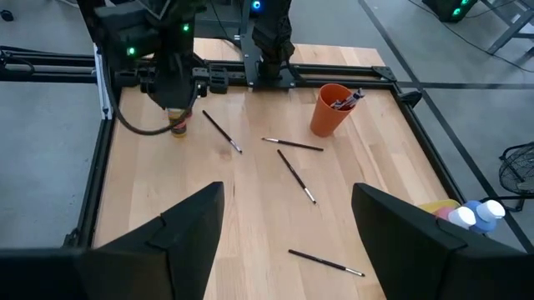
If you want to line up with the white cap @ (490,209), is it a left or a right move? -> right
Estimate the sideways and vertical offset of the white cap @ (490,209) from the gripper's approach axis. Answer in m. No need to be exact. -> right by 0.33 m, down by 0.17 m
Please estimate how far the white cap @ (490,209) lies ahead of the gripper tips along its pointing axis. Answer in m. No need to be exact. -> approx. 0.25 m
